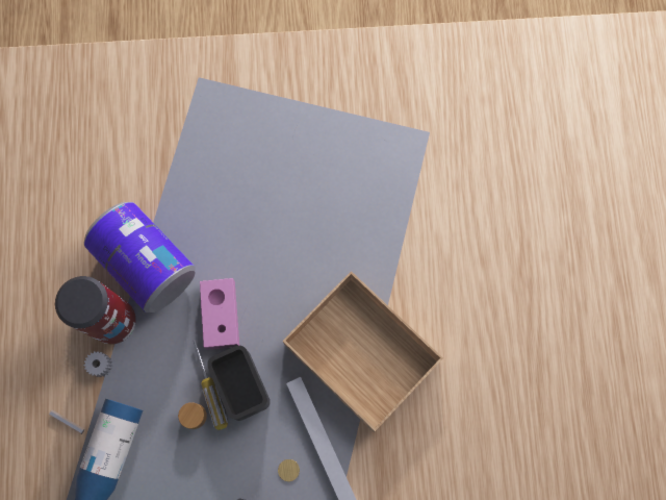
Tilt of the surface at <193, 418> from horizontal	0 degrees
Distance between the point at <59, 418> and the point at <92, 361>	2.8 in
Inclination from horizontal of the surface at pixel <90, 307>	0 degrees
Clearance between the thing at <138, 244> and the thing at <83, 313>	0.3 in
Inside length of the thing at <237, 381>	2.5 in
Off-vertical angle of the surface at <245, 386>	90 degrees
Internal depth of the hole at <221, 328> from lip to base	0.6 in
